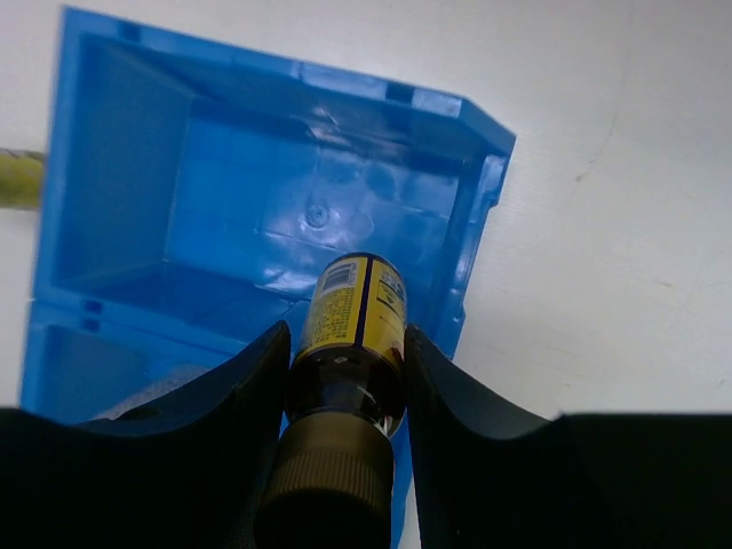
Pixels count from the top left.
Which is closer to the camera if you compare the spot at <415, 195> and the spot at <42, 309>? Tell me briefly.
Answer:
That's the spot at <42, 309>.
Say how far the spot at <467, 245> is from the spot at <129, 50>. In cm, please. Tell me briefly.
Answer:
That's roughly 21.4 cm.
Say the depth of the spot at <129, 50>. In cm, please. Tell me briefly.
Answer:
About 23.2 cm.
